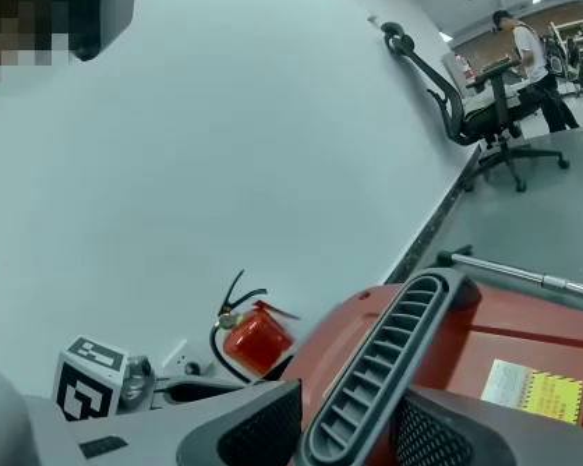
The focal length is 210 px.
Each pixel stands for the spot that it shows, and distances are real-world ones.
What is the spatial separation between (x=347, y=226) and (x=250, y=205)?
32.2cm

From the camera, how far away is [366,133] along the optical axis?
2.664 feet

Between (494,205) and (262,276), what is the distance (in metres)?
1.13

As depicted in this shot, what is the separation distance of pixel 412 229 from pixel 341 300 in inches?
19.37

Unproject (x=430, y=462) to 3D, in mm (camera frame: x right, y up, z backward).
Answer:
(47, -85, -38)

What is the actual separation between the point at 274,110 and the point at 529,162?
154.8 centimetres

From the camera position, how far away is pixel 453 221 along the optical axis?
0.91m

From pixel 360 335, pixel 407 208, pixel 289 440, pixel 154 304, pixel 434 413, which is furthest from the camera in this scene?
pixel 407 208

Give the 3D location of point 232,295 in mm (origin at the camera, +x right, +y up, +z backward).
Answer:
(-151, -149, -519)

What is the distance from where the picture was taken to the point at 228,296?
43.5 centimetres

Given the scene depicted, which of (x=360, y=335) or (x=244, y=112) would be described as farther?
(x=244, y=112)

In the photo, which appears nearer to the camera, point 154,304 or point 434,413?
point 434,413

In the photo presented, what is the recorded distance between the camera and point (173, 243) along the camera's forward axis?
1.617 ft

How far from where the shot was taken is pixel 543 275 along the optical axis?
0.917 feet

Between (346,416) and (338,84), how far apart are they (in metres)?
1.01

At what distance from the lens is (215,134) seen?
57.2 cm

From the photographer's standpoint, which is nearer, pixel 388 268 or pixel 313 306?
pixel 313 306

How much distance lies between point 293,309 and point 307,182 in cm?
38.2

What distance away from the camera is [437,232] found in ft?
2.97

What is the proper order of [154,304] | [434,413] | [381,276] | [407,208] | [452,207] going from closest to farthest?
[434,413]
[154,304]
[381,276]
[407,208]
[452,207]

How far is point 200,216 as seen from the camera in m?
0.53

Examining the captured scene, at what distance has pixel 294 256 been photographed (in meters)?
0.61

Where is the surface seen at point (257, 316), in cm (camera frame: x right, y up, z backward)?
(-7.8, -17.2, -43.2)
